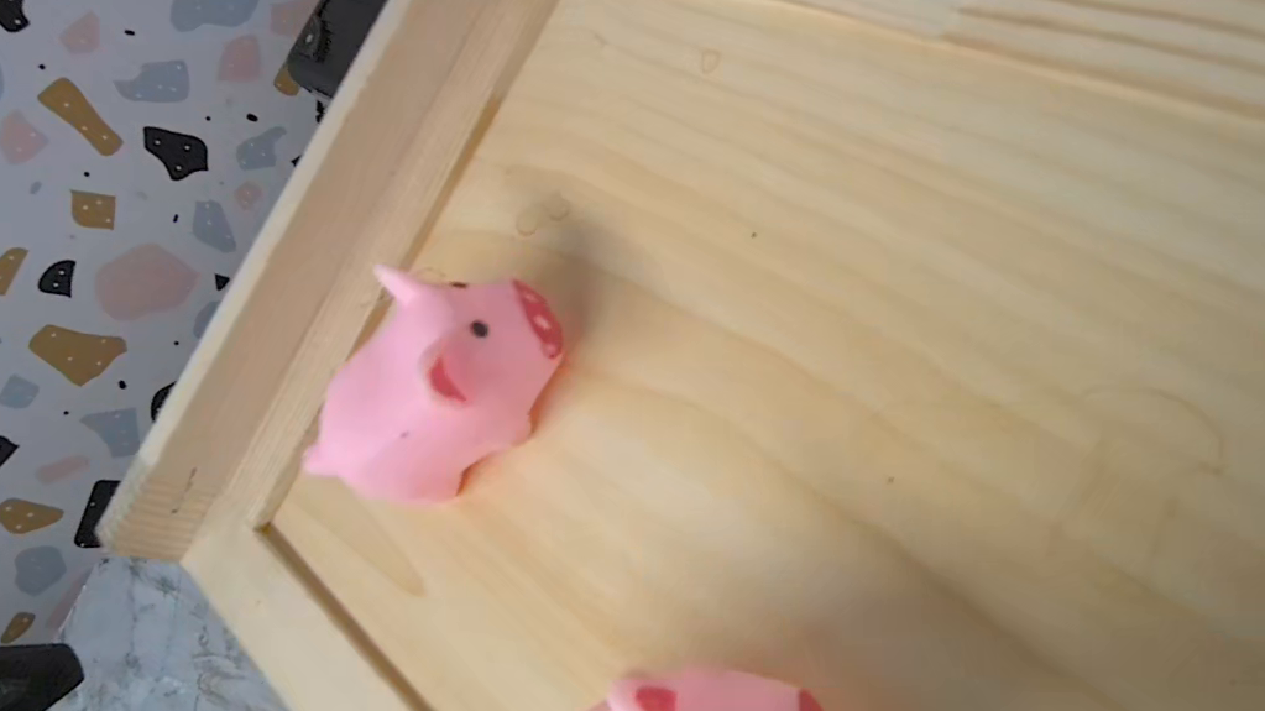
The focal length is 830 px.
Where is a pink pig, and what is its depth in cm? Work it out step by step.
Location: (430, 396)
Edges: (392, 500), (479, 286)
Size in pixels = √((479 - 392)² + (500 - 286)²) = 231 px
True size ≈ 4.0 cm
Depth = focal length · true size / size in pixels = 830 · 4.0 / 231 = 14.4 cm
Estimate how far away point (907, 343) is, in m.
0.130
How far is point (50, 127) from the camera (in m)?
0.528
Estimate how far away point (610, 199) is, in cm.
16.7
